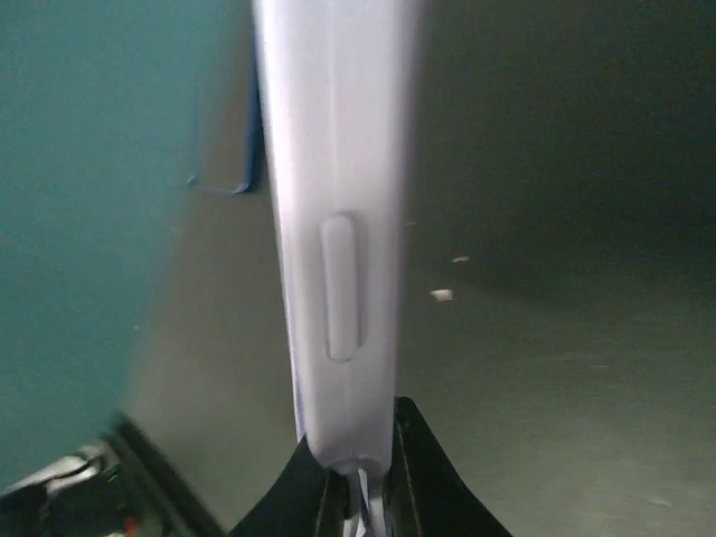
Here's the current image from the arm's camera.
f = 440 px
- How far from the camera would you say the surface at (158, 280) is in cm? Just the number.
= 41.1
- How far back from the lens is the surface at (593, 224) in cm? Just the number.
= 15.0
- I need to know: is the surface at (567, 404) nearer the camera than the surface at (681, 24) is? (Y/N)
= N.
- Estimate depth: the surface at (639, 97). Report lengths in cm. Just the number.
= 14.0
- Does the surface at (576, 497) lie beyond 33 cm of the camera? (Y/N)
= N.
